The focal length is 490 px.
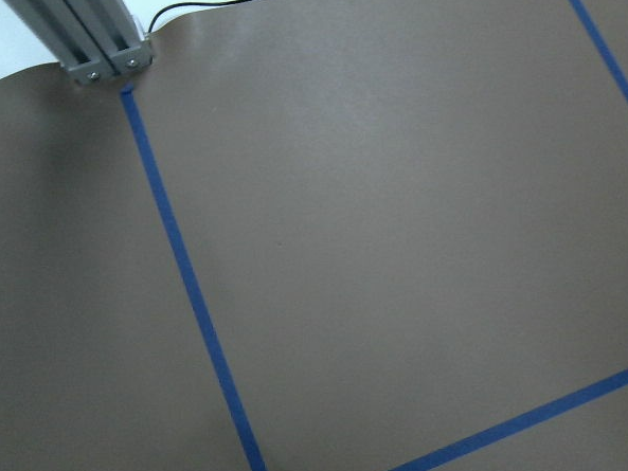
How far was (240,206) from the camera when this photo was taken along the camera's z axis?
1.238 feet

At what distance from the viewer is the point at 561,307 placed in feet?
1.168

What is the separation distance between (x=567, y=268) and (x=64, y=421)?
1.250 feet

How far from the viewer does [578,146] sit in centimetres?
38.4

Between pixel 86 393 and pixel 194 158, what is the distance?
19.0cm

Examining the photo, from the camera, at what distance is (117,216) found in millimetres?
378

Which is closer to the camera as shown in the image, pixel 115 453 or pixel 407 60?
pixel 115 453

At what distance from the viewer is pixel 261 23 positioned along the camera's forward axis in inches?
16.25

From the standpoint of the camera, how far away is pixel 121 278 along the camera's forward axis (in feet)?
1.203

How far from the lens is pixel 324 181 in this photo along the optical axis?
38.1cm

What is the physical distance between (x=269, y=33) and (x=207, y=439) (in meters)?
0.322

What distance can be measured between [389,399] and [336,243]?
4.66 inches

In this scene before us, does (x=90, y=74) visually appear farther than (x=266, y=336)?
Yes

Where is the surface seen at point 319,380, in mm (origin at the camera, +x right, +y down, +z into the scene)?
(4, 104, 348)

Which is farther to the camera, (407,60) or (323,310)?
(407,60)

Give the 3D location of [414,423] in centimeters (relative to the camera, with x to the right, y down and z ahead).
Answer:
(7.0, 13.2, 34.0)

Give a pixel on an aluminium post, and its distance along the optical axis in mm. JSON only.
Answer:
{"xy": [87, 40], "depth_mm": 371}

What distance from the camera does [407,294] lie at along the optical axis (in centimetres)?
36.0
